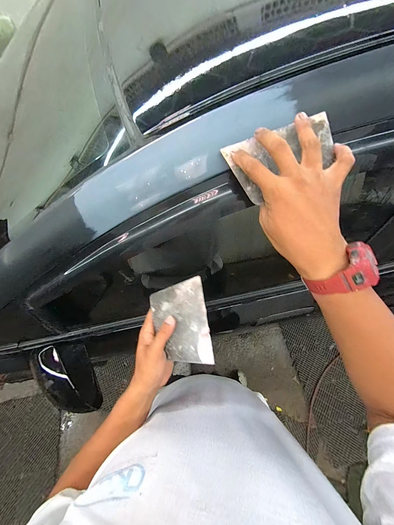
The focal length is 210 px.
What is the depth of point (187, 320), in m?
0.372
